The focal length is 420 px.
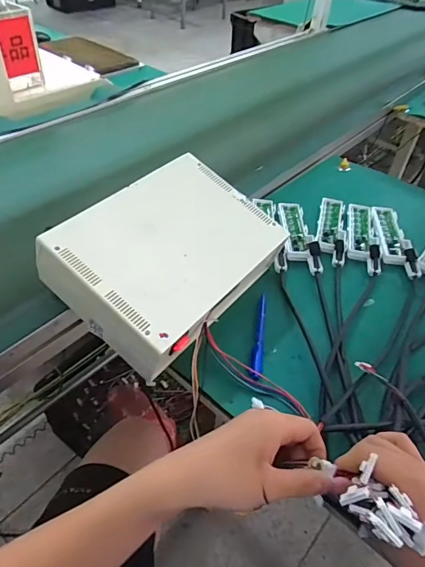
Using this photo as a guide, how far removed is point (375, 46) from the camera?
1.20m

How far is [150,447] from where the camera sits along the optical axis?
1.874 feet

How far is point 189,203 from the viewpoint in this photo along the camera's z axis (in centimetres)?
54.1

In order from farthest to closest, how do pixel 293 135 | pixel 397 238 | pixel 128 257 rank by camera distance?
pixel 293 135, pixel 397 238, pixel 128 257

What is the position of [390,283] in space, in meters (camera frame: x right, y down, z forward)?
(0.252, 0.000, 0.590)

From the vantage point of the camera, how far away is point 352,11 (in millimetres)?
1452

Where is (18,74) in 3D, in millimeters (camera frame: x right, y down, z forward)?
(-416, -449, 895)

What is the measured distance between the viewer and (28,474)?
105.0 centimetres

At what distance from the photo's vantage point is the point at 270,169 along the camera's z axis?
749 mm

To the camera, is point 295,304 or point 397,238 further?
point 397,238

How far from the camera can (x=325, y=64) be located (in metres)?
1.14

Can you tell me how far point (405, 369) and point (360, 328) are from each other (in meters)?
0.07

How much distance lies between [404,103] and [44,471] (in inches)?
48.94

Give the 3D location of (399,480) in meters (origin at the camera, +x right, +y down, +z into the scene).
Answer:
(0.146, 0.154, 0.325)

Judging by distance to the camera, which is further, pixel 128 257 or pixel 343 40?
pixel 343 40

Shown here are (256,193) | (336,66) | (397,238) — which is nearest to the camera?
(397,238)

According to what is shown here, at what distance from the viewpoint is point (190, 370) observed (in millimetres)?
476

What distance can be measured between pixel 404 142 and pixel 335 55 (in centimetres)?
32.4

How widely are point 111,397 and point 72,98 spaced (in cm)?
68.5

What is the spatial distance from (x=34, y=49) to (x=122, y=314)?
2.519 feet

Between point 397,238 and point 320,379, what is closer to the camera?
point 320,379

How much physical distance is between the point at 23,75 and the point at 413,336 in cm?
92.6

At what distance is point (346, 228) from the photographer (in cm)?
65.4
